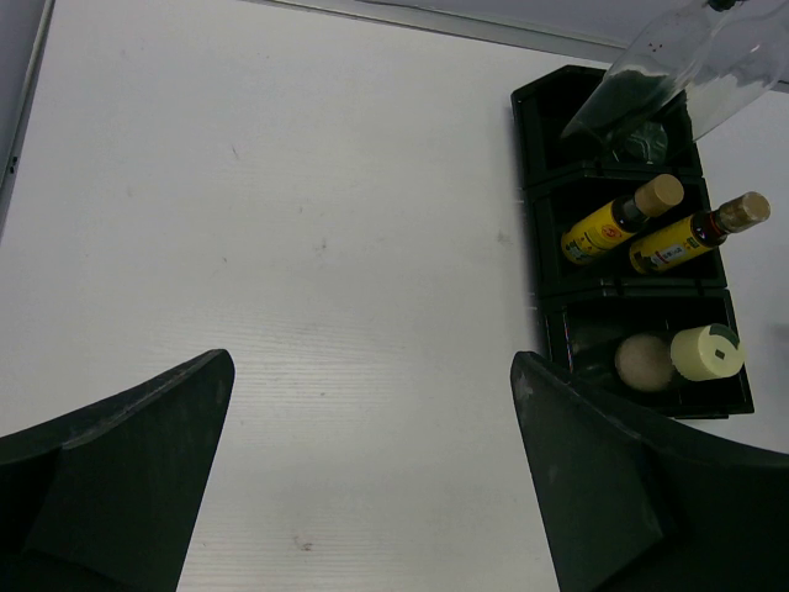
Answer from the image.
What's the fingertip-to-target distance if the target is the black tray seen at (587, 323)? Report lengths in millimetres.
419 millimeters
